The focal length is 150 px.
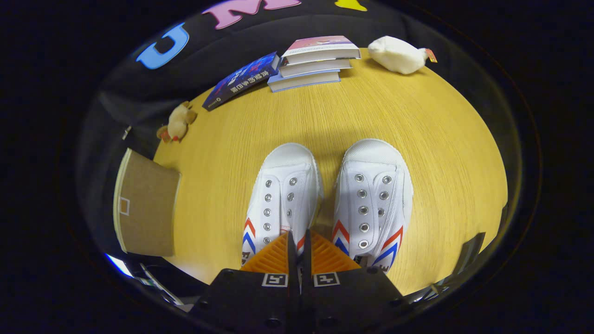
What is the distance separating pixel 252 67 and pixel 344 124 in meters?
0.330

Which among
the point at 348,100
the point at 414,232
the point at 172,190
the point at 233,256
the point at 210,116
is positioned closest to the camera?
the point at 414,232

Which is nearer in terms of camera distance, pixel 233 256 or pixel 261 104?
pixel 233 256

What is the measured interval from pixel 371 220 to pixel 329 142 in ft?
0.475

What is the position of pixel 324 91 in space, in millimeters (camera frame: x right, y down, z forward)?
(48, -193, 269)

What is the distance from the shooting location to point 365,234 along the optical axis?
117 millimetres

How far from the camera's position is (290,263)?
0.089 m

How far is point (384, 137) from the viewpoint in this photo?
7.77 inches

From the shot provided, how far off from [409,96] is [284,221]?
335 mm

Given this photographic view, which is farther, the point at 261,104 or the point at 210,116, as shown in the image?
the point at 210,116

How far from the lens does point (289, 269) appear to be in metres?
0.081

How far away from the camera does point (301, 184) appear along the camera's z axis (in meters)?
0.154

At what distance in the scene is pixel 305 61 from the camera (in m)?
0.237

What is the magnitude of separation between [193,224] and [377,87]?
20.00 inches

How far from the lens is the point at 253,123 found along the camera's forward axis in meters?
0.290

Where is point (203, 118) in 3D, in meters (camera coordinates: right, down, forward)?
(-0.321, -0.208, 0.395)

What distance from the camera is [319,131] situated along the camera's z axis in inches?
9.23

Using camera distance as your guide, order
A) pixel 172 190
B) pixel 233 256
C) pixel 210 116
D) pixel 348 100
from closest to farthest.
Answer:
pixel 233 256 < pixel 348 100 < pixel 172 190 < pixel 210 116

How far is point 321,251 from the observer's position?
0.106 metres

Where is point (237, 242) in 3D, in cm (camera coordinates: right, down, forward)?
(-10.2, 12.8, 20.5)

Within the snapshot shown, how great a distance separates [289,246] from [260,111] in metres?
0.301

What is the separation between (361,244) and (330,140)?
0.169 metres

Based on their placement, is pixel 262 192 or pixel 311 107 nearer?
pixel 262 192
